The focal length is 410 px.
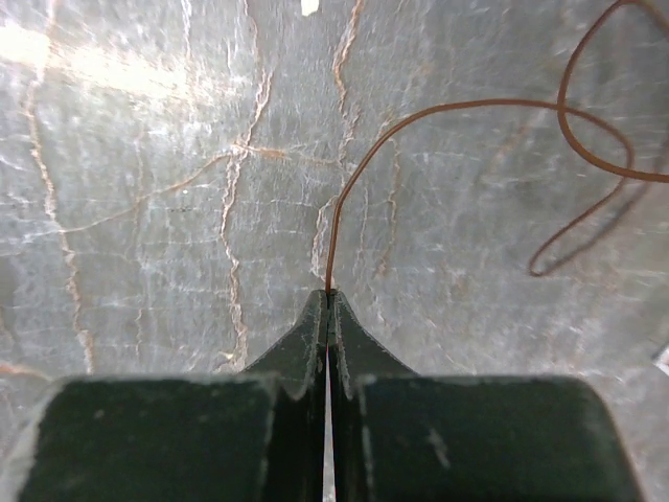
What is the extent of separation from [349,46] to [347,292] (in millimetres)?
105

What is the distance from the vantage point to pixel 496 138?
0.168m

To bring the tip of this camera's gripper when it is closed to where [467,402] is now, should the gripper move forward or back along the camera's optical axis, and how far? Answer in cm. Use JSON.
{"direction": "back", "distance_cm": 11.7}

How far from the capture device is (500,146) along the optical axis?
0.170 m

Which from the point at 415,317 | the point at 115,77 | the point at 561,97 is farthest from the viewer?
the point at 415,317

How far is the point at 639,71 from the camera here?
162mm

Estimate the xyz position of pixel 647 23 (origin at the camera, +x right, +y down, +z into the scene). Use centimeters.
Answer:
(11.9, -8.6, 15.4)

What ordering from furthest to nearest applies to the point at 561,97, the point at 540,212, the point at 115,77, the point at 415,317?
the point at 415,317
the point at 540,212
the point at 561,97
the point at 115,77

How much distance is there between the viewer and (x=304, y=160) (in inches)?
6.40

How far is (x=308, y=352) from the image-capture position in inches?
3.55

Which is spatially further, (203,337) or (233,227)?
(203,337)

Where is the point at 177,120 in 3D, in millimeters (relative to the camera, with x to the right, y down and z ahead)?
(-57, -48, 150)

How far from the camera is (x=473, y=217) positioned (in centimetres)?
18.4

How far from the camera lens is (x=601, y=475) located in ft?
0.095

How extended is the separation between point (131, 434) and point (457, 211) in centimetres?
16.9

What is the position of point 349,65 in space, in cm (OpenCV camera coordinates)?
(0.6, -6.8, 14.8)

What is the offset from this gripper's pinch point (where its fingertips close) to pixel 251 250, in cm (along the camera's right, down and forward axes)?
(-3.3, -1.9, 2.9)

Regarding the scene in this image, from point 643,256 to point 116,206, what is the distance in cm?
25.0

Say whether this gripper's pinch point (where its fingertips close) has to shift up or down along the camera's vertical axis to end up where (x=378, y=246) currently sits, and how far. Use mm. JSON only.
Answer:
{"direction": "up", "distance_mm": 21}

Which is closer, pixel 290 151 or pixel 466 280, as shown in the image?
pixel 290 151

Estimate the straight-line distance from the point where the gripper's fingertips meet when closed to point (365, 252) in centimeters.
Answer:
4.4

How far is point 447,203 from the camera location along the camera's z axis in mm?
179

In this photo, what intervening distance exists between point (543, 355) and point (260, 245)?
0.562ft

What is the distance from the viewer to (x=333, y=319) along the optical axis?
115mm

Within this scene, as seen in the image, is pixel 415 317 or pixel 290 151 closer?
pixel 290 151

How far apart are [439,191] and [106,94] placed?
0.439ft

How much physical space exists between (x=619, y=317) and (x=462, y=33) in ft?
0.584
